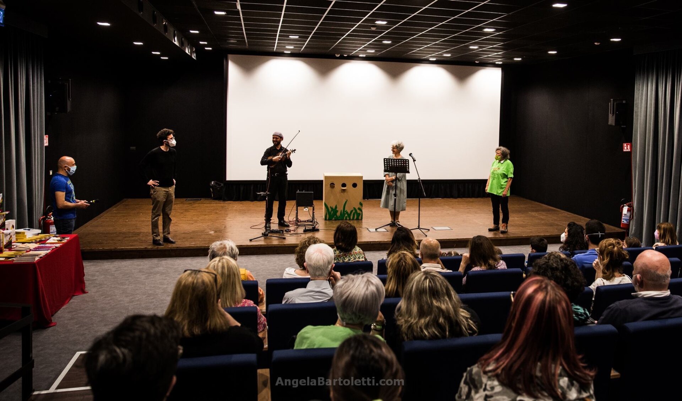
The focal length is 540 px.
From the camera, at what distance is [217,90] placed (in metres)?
12.0

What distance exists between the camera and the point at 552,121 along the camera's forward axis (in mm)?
11586

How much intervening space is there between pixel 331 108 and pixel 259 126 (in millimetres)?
1625

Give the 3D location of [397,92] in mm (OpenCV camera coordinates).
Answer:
(1258, -2417, 12023)

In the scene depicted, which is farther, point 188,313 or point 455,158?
point 455,158

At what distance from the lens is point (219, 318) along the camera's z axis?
240 centimetres

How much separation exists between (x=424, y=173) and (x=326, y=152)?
7.69 ft

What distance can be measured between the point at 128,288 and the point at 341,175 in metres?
4.13

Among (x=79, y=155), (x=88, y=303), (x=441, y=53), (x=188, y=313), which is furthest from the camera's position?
(x=441, y=53)

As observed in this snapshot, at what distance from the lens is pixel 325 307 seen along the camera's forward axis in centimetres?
298

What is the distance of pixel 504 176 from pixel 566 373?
6.96 metres

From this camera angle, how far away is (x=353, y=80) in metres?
11.8

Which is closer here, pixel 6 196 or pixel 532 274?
pixel 532 274

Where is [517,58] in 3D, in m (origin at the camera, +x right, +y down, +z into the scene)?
(3.67, -2.97, 11.22)

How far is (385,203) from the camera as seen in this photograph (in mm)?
8820

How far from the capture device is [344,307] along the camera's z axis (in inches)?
92.6

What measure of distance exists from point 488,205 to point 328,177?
4.29m

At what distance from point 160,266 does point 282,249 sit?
5.36 ft

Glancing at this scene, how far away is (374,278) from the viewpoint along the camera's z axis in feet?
7.97

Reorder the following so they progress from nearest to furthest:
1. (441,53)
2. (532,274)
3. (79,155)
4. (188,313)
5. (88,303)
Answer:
1. (188,313)
2. (532,274)
3. (88,303)
4. (79,155)
5. (441,53)

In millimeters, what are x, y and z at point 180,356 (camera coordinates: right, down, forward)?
(-706, 689, 2373)

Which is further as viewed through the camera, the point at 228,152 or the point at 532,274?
the point at 228,152

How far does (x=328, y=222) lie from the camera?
29.6 ft
